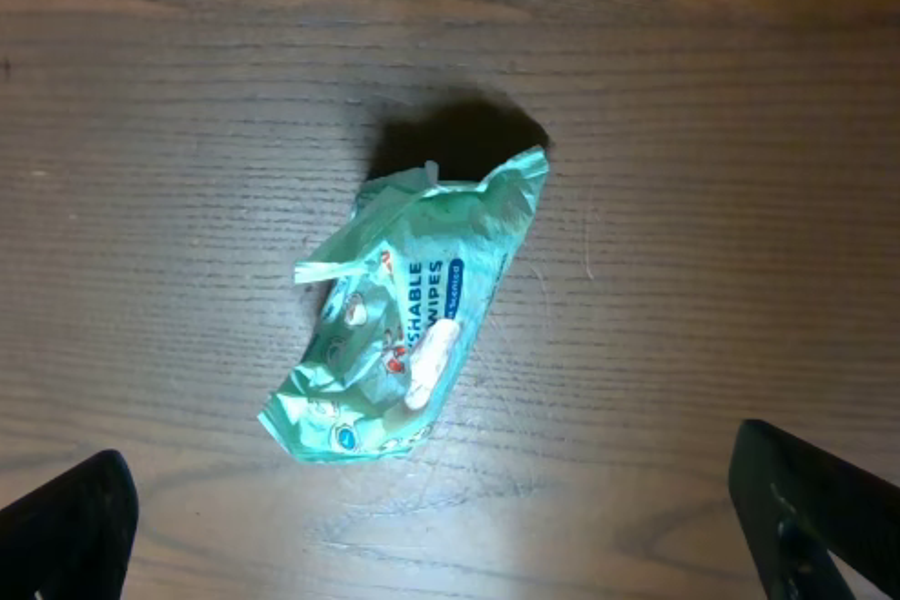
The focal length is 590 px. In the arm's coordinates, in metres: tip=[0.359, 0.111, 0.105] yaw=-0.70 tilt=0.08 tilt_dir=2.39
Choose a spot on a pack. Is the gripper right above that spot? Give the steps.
Pack: pixel (405, 312)
Going straight down, the gripper lands at: (436, 294)
Offset right in the image ≈ -0.008 m
Offset up in the image ≈ -0.005 m
Image right, in the arm's axes = (cos(yaw), sin(yaw)) = (cos(-0.70), sin(-0.70)) = (0.765, -0.644)
Image up, in the arm's axes = (-sin(yaw), cos(yaw)) = (0.644, 0.765)
Move = offset right × image right + offset up × image up = -0.008 × (0.765, -0.644) + (-0.005) × (0.644, 0.765) = (-0.009, 0.001) m
Goal = tip + move = (0.359, 0.111) + (-0.009, 0.001) = (0.350, 0.112) m
Length of the move = √((-0.009)² + 0.001²) = 0.009 m
Lined up (within 0.02 m)? 0.009 < 0.02, so yes
